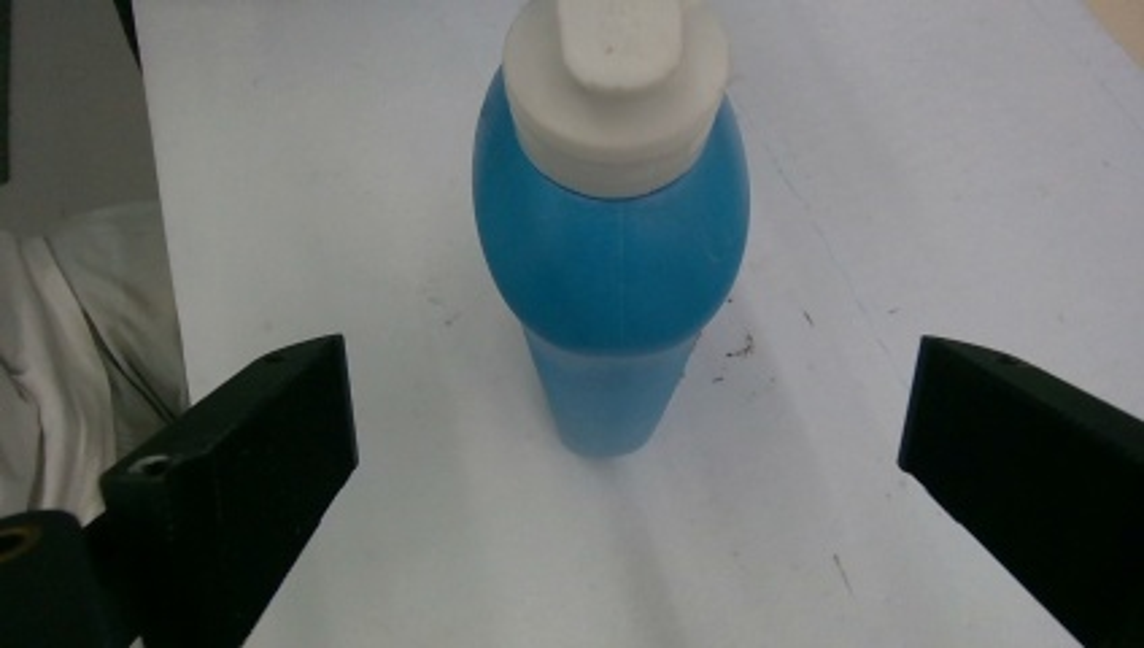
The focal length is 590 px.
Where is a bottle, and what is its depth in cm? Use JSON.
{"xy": [613, 190], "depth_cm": 8.9}
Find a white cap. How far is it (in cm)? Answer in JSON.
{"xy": [616, 63], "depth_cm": 7.1}
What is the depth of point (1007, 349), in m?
0.26
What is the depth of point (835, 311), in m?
0.27
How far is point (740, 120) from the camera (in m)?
0.30
